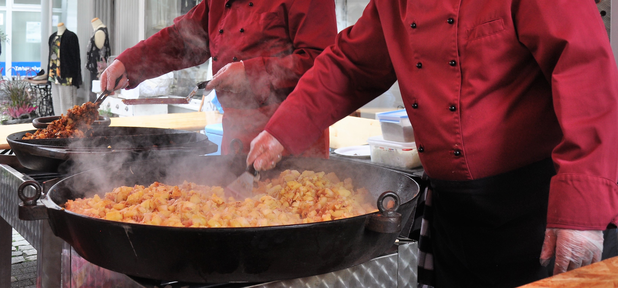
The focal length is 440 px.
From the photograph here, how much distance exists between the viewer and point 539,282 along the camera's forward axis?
643mm

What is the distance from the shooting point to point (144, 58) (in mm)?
2016

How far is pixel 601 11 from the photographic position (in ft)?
7.00

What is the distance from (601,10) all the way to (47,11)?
1000cm

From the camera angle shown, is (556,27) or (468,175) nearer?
(556,27)

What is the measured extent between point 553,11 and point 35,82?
9304 millimetres

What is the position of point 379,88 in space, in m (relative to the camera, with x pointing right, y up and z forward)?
(0.23, 0.18, 1.44)

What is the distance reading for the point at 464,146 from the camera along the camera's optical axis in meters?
1.10

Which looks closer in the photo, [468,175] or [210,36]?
[468,175]

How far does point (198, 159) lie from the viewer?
139 cm

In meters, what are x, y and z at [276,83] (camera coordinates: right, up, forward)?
(-0.12, 0.23, 1.71)

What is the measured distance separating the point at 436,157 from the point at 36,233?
1.14 meters

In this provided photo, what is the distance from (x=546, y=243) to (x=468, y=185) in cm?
26

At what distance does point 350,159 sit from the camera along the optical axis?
2.71 m

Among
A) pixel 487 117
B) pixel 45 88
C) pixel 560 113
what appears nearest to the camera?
pixel 560 113

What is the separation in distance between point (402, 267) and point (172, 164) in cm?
76

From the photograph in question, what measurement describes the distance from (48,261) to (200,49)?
1249 mm

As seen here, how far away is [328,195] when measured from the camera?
3.71 ft

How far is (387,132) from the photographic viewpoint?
2422 mm

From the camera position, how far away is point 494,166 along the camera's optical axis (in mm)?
1101

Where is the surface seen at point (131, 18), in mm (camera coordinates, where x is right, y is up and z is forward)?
(-3641, 2570, 9016)

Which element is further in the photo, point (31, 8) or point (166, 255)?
point (31, 8)

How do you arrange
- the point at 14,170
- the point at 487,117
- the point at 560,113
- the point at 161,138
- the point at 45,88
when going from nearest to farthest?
the point at 560,113 < the point at 487,117 < the point at 14,170 < the point at 161,138 < the point at 45,88
